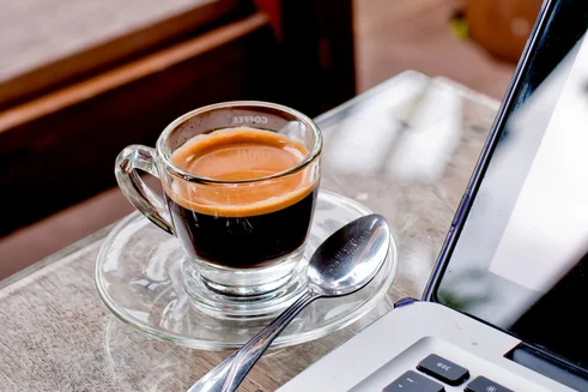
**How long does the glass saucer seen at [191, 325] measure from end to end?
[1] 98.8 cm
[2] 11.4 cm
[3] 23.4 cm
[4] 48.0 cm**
2

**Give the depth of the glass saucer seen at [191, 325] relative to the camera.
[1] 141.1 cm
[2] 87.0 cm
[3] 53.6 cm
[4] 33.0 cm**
3

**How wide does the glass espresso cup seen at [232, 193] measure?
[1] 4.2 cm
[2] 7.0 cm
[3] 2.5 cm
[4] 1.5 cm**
2

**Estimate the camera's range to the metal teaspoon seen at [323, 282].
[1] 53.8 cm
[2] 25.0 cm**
1

